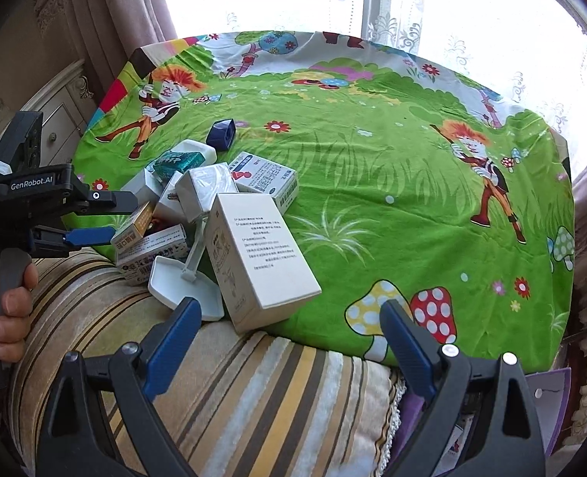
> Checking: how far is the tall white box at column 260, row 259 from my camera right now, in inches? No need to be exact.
Looks like 6 in.
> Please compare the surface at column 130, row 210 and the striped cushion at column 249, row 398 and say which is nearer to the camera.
The striped cushion at column 249, row 398 is closer.
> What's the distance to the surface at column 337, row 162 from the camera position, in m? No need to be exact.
I'd say 0.28 m.
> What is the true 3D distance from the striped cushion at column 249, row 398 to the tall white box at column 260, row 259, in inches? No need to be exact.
Straight line: 4 in.
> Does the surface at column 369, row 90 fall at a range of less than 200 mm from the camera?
No.
